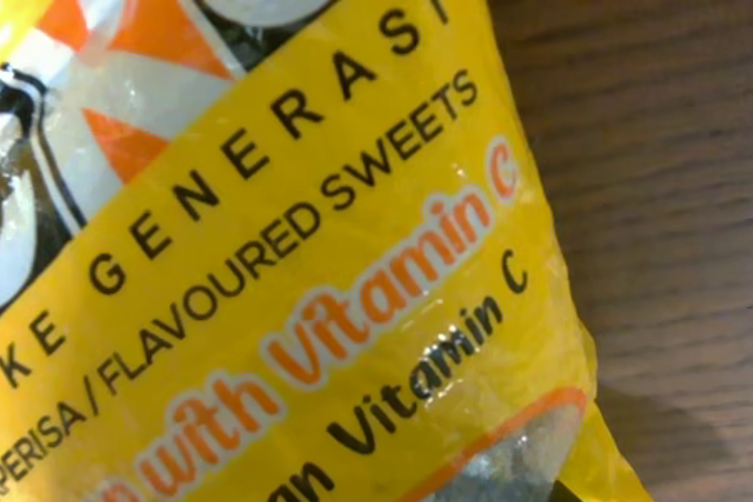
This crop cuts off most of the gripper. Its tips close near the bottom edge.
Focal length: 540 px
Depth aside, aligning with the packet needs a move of 2cm to the left and 4cm up.
